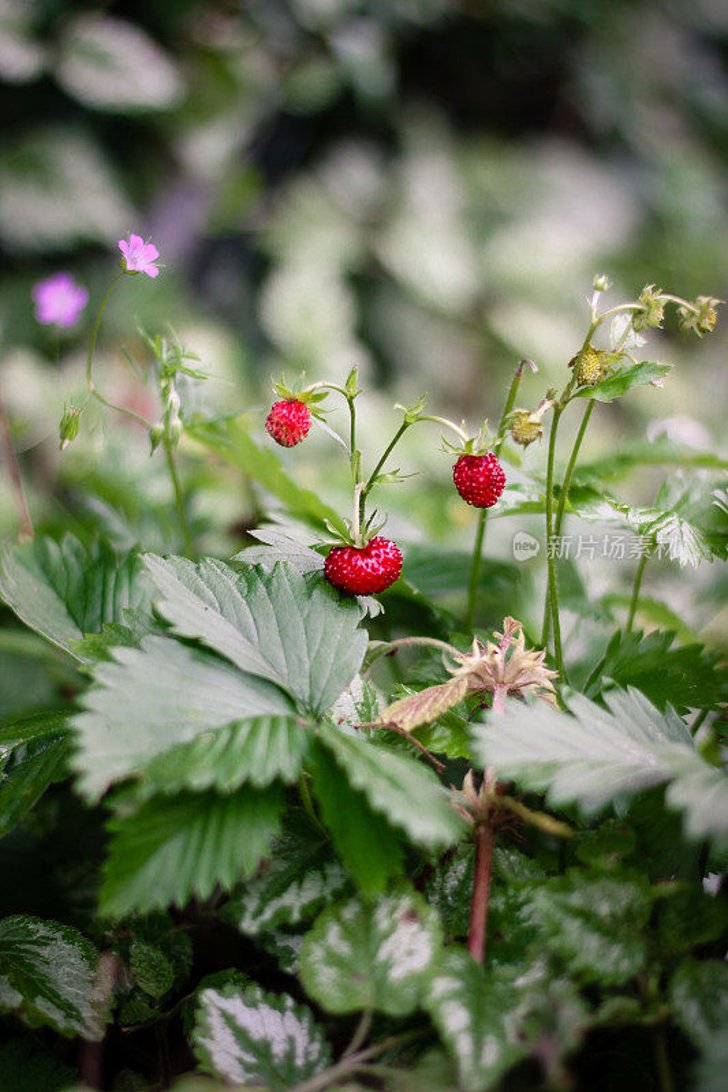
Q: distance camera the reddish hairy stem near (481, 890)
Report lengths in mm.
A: 143 mm
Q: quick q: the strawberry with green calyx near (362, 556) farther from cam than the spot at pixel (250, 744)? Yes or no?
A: yes
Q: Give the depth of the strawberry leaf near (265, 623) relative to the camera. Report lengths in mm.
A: 158 mm
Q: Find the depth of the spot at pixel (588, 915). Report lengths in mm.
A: 132 mm
